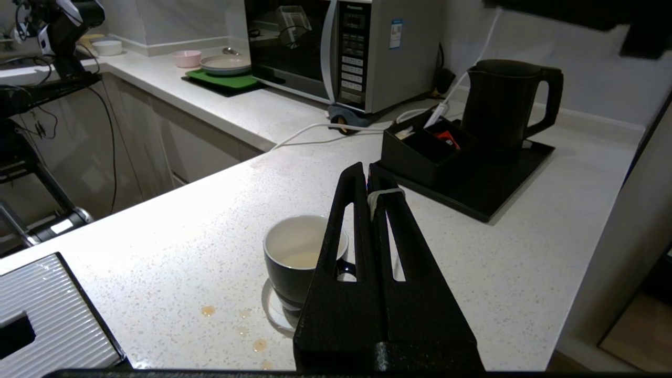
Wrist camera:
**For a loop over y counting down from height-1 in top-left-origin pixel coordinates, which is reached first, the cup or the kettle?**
The cup.

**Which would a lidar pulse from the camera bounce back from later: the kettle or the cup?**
The kettle.

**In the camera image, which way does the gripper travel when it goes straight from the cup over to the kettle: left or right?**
Right.

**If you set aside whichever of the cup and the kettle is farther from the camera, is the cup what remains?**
Yes.

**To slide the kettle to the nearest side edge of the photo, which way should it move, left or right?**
Right.

